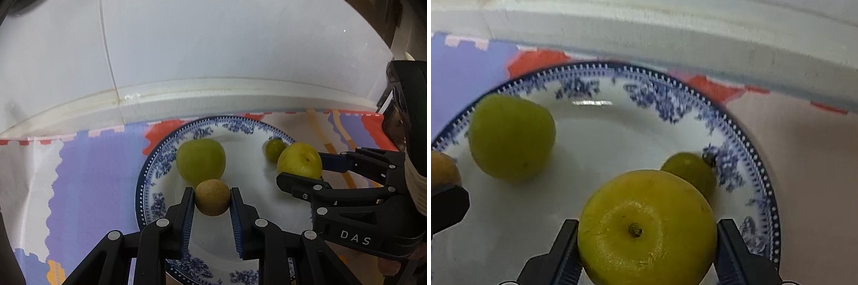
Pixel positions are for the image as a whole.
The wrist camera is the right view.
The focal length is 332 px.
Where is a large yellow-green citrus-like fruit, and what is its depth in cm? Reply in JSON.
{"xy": [647, 237], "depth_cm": 9.1}
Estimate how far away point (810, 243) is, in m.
0.151
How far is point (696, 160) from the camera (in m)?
0.157
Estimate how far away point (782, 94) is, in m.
0.194
